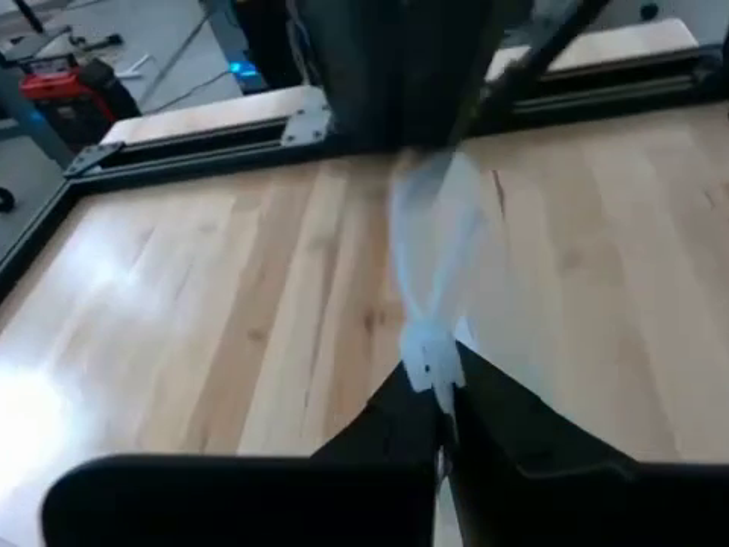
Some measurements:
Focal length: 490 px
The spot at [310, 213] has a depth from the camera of 49.1 cm.
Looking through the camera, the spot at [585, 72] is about 49.3 cm away.
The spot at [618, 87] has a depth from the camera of 47.0 cm.
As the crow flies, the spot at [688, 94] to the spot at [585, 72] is 10.0 cm.
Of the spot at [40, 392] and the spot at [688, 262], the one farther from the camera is the spot at [40, 392].
